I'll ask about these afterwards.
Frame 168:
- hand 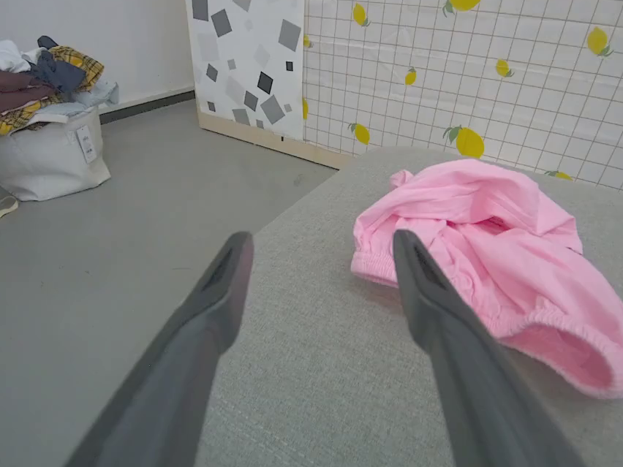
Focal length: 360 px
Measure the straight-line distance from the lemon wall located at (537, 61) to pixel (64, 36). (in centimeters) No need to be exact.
164
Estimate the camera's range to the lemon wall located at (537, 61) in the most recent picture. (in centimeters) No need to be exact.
82
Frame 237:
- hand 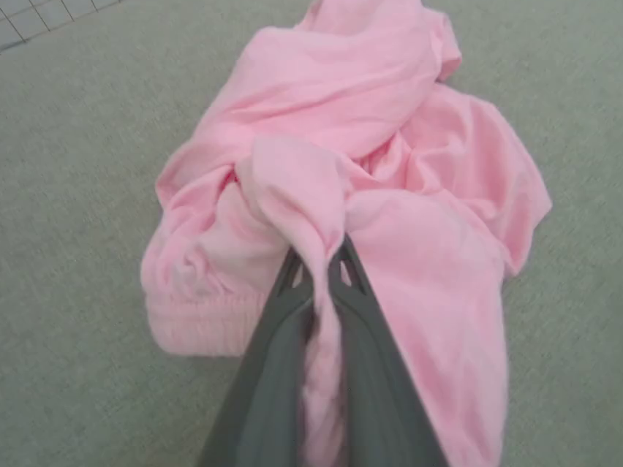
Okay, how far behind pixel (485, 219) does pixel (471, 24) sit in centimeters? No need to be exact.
10
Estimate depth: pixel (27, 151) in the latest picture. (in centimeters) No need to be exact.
20
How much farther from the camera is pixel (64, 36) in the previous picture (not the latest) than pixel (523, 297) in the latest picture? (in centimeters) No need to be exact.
114
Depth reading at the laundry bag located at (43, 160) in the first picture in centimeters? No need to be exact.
100
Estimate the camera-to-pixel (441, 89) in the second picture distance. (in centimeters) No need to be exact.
21
